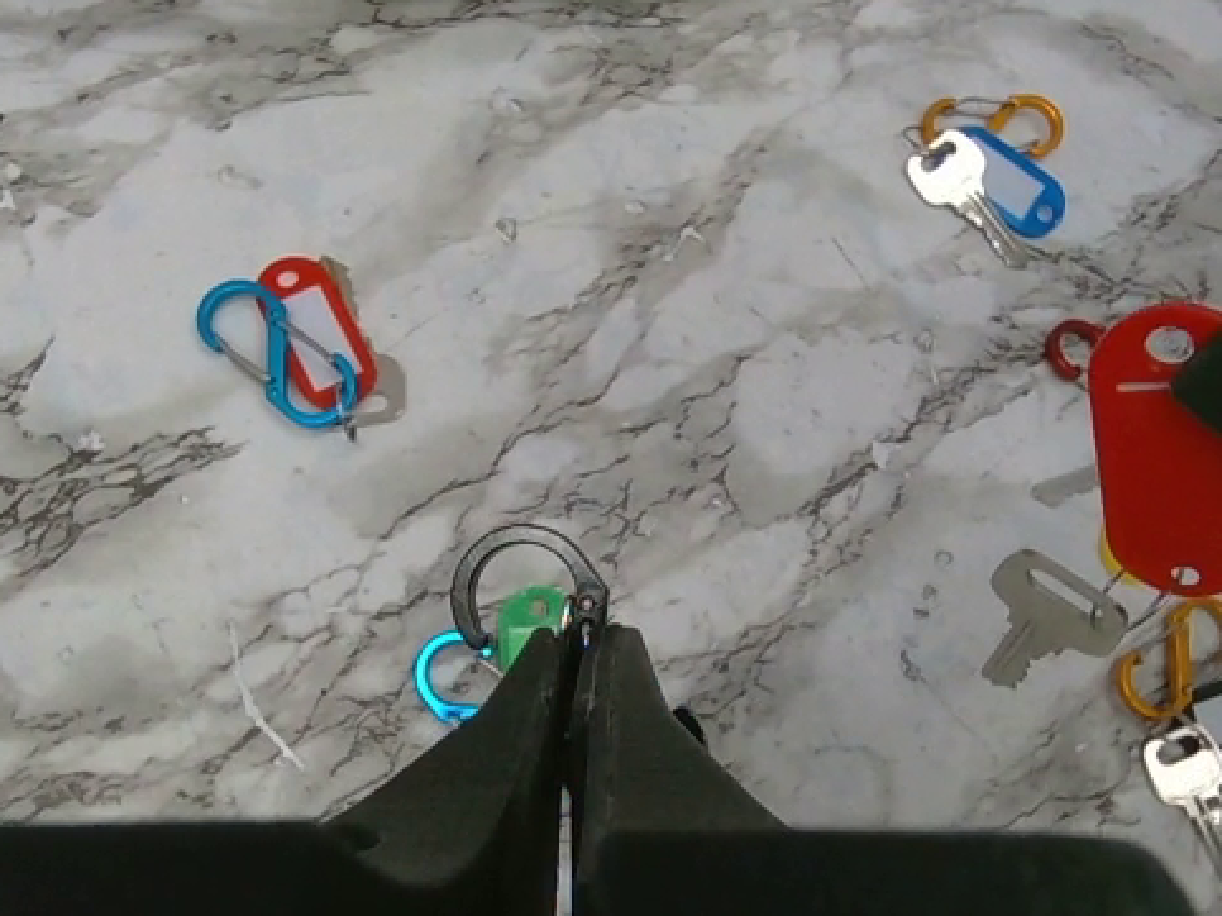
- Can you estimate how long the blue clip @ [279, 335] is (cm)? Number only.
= 5.4
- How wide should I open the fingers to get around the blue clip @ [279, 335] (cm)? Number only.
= 1.9
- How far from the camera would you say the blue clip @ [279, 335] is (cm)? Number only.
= 27.2
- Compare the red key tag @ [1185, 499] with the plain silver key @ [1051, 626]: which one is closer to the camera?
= red key tag
